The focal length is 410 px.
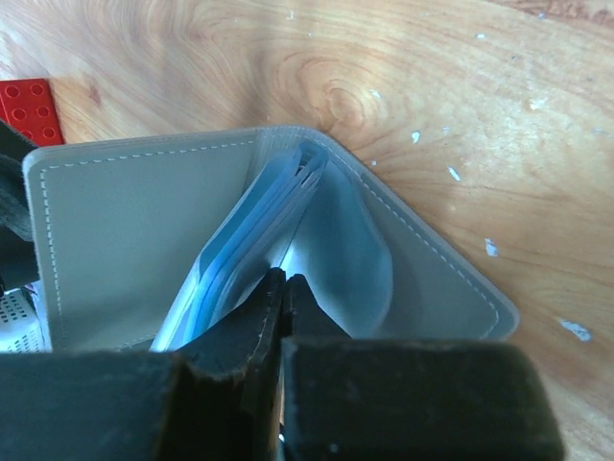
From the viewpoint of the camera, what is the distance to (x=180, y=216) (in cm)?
11.5

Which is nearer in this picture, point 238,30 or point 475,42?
point 475,42

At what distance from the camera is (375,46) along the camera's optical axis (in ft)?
0.36

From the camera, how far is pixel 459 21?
0.307ft

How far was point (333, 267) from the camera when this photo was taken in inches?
5.46

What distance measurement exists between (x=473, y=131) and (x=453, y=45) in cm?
2.0

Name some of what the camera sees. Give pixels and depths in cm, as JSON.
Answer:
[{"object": "open holder", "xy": [121, 221], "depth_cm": 10.6}, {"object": "red block", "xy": [25, 106], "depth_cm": 30.6}]

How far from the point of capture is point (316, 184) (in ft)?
0.43

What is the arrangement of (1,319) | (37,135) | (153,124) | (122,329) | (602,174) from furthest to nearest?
1. (1,319)
2. (37,135)
3. (153,124)
4. (122,329)
5. (602,174)

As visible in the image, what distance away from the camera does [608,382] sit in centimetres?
9.5

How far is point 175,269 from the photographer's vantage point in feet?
0.41

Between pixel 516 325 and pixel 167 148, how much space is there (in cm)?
9.9

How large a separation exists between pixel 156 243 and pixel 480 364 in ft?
0.33

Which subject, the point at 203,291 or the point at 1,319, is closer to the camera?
the point at 203,291

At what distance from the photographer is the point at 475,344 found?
3.4cm

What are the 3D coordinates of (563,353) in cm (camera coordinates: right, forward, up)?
(6.3, 10.0, -3.0)

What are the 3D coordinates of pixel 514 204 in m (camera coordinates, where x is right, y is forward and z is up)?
(0.049, 0.098, 0.006)

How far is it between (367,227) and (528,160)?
4.9 cm
